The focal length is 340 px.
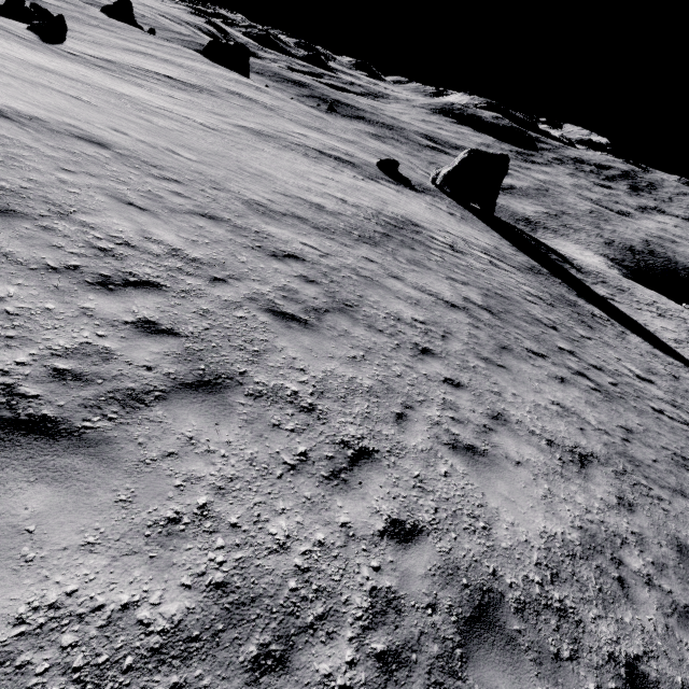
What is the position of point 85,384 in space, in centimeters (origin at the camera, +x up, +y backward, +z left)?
(-42, -361, 271)

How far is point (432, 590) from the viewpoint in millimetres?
3766

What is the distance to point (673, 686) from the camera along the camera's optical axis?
4.36 metres

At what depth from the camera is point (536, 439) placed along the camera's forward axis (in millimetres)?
7406

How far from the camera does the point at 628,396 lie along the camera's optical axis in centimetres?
1270

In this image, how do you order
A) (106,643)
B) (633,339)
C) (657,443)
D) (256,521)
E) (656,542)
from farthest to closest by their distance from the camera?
1. (633,339)
2. (657,443)
3. (656,542)
4. (256,521)
5. (106,643)

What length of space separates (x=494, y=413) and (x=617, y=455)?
3.94 meters

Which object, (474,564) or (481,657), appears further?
(474,564)

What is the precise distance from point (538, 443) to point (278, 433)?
5.88m

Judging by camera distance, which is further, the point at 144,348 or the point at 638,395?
the point at 638,395

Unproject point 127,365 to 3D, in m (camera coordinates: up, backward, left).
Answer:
(-0.25, -4.05, 2.55)

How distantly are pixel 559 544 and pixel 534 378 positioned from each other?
565 centimetres

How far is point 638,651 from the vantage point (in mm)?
4500

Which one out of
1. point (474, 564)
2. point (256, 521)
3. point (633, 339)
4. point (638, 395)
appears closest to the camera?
point (256, 521)

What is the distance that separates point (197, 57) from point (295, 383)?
10329 centimetres

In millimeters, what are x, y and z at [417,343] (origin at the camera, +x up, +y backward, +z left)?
(13, -8312, -1753)

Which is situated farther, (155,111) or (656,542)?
(155,111)

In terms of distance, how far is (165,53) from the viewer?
64.3m

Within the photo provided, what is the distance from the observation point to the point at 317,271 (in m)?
8.84

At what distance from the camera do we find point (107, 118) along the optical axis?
12.1 metres

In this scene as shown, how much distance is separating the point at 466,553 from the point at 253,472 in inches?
113

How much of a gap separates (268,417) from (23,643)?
2720 mm

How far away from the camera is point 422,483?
16.1 ft
